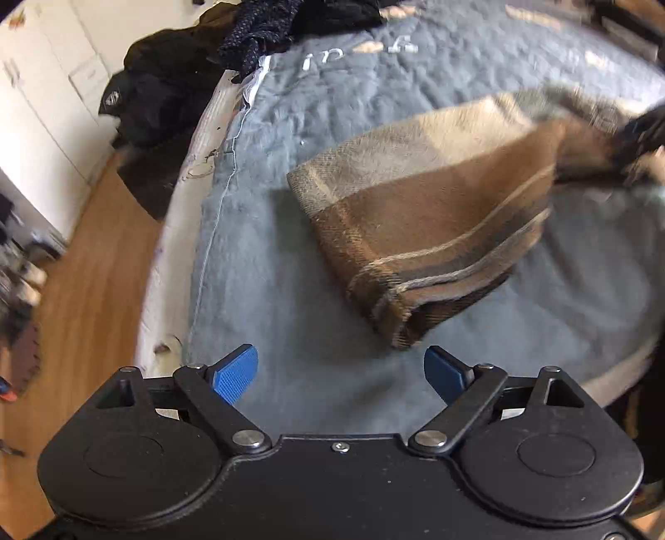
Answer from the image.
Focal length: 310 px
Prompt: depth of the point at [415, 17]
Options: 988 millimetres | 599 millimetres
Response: 599 millimetres

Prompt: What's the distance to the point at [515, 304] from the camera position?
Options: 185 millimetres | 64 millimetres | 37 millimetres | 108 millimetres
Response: 185 millimetres

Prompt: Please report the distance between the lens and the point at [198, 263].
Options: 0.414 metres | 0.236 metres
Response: 0.236 metres

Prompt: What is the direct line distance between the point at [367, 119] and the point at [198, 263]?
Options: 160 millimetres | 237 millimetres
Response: 237 millimetres

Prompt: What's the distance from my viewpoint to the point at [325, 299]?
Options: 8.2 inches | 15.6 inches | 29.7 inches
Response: 8.2 inches

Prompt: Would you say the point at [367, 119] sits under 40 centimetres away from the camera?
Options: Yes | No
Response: Yes

